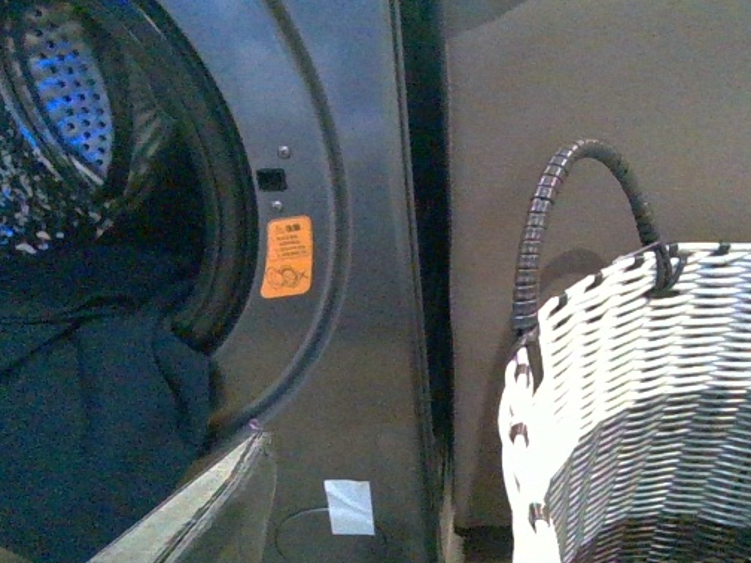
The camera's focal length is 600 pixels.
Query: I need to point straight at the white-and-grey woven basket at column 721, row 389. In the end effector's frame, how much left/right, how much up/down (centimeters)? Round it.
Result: 19 cm right and 20 cm down
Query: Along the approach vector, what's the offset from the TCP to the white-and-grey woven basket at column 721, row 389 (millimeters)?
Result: about 268 mm
